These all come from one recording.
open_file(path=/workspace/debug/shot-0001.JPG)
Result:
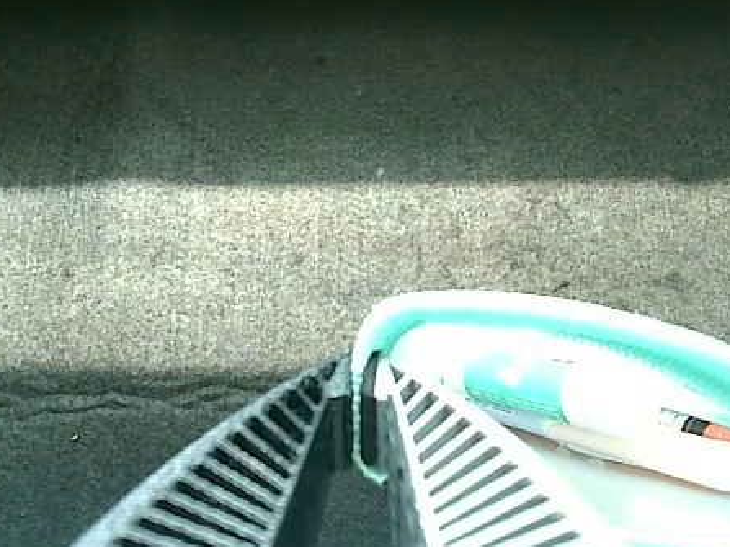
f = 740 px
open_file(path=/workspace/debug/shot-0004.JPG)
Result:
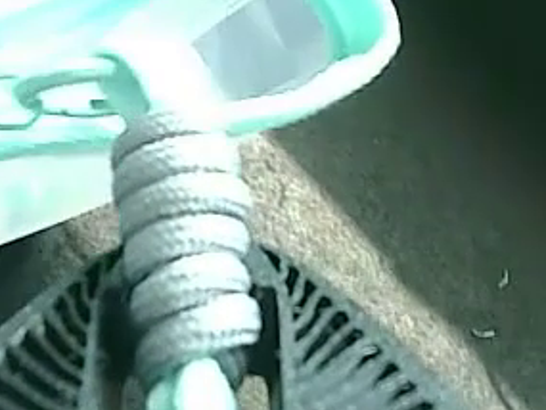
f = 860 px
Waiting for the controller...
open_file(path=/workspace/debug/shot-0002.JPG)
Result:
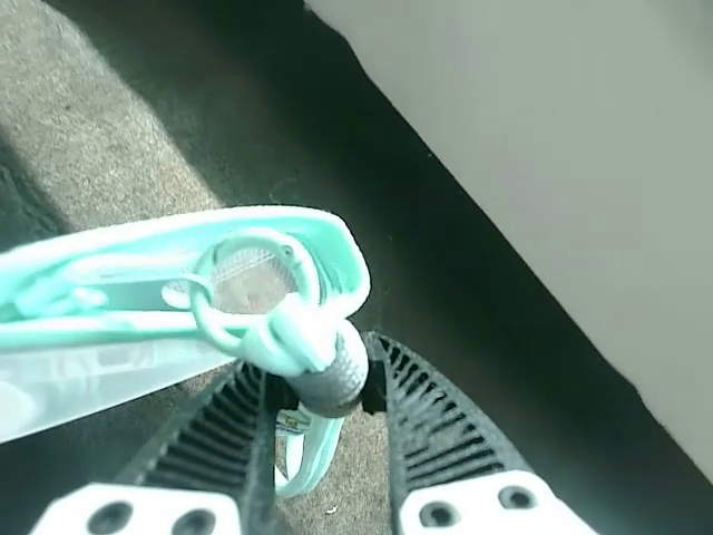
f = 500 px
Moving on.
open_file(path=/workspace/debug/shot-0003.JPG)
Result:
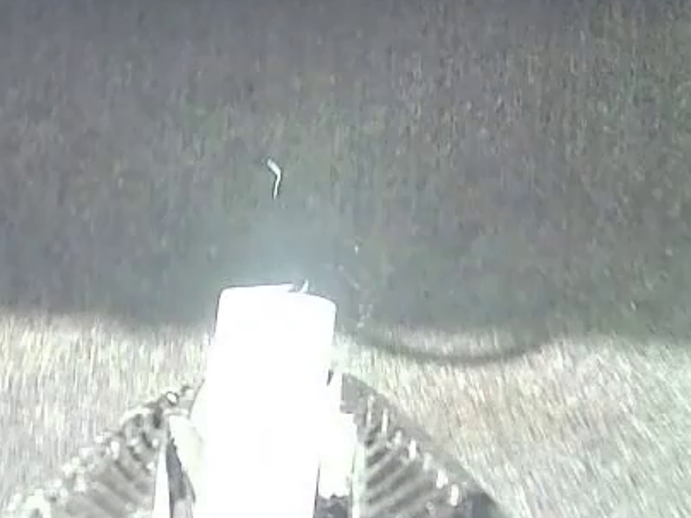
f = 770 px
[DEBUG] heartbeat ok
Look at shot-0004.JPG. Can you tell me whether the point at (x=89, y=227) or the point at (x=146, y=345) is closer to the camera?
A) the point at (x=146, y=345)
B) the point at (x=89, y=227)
A

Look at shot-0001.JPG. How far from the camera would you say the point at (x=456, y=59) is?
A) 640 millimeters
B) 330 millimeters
B

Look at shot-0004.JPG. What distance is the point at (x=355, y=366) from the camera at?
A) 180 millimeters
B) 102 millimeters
B

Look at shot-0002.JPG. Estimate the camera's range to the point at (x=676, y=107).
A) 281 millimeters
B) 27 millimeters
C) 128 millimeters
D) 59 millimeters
A

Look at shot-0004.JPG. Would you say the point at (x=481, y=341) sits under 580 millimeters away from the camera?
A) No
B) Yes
B

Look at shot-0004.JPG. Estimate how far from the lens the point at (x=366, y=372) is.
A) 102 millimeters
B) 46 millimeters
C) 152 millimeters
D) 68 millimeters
A

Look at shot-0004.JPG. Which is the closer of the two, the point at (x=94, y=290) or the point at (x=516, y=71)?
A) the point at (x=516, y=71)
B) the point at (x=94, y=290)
B

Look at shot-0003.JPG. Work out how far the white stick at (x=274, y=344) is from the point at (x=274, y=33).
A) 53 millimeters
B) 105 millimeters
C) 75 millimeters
B

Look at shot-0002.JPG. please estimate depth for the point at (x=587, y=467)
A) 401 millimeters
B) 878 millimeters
A

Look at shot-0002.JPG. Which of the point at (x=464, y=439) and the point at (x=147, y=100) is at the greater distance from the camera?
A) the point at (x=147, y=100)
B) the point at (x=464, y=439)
A

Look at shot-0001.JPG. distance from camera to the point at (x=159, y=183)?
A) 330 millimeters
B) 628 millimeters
A

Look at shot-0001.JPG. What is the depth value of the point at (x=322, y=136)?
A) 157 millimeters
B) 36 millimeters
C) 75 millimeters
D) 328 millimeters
D

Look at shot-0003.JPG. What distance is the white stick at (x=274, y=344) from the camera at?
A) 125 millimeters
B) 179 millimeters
A

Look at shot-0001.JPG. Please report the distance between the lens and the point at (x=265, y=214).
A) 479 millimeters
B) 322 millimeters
B

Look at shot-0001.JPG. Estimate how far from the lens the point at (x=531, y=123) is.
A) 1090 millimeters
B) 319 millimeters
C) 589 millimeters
B

